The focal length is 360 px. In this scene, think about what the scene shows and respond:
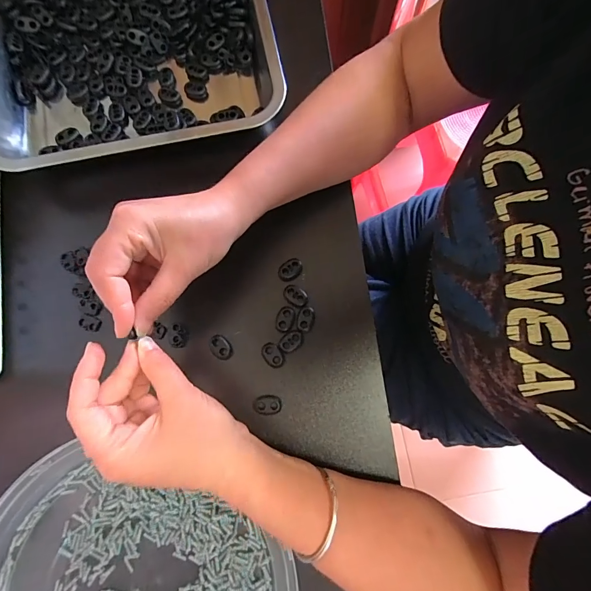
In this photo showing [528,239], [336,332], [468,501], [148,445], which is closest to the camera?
[148,445]

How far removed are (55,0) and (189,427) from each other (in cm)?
46.2

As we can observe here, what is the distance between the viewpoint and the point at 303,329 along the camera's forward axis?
30.5cm

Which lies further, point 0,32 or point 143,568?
point 0,32

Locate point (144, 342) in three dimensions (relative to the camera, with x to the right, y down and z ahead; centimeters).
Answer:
(-10.3, 3.2, 24.4)

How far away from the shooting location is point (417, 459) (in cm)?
108.7

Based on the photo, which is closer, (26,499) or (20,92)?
(26,499)

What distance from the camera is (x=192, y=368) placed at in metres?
0.374

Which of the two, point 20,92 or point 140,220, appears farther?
point 20,92

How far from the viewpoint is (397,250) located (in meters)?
0.501

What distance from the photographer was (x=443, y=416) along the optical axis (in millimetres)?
462

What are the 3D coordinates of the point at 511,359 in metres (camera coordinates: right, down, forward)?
(0.131, 0.039, 0.216)

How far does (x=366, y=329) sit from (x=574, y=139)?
26.2 cm

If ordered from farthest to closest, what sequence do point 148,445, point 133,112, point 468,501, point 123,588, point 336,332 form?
point 468,501 → point 336,332 → point 133,112 → point 123,588 → point 148,445

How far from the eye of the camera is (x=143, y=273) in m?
0.270

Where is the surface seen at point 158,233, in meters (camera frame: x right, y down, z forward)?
(-0.087, -0.040, 0.226)

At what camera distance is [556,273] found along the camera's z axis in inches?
8.58

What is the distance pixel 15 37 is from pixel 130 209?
0.989 ft

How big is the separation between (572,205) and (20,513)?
44.8 cm

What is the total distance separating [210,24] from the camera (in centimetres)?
35.9

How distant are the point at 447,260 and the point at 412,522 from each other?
0.625ft

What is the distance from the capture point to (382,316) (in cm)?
45.2
